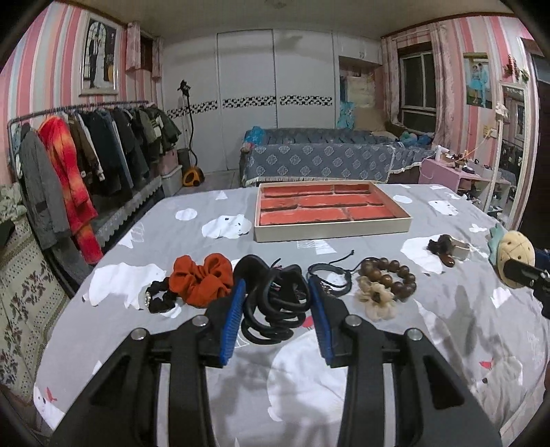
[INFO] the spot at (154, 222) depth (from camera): 0.48 meters
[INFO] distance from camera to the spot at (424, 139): 2.22 meters
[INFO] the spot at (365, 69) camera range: 2.91 meters
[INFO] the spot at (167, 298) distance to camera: 0.25 meters
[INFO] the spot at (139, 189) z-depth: 1.84 meters
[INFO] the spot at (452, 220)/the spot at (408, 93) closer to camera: the spot at (452, 220)
